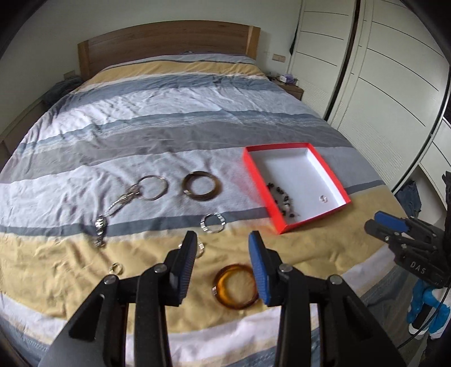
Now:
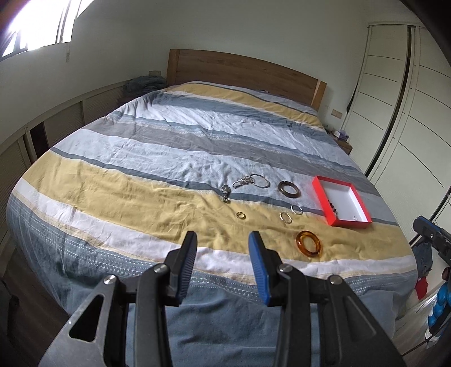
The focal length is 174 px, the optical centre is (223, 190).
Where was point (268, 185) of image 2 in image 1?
[165, 190]
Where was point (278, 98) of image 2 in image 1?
[204, 55]
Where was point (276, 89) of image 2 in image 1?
[201, 46]
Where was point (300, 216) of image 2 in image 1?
[219, 235]
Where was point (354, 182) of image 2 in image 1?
[314, 135]
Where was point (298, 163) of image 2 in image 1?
[221, 130]
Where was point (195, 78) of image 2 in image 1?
[108, 63]
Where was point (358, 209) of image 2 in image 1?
[326, 180]
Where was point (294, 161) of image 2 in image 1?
[215, 129]
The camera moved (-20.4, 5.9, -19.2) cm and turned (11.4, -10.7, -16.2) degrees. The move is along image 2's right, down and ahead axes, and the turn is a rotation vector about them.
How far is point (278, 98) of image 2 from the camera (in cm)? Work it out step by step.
Same point in image 1: (204, 55)
Lens distortion: too large to triangulate
Depth ~ 154.0 cm
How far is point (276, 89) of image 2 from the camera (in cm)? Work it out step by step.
Same point in image 1: (201, 46)
Lens distortion: too large to triangulate
Depth ~ 166.2 cm
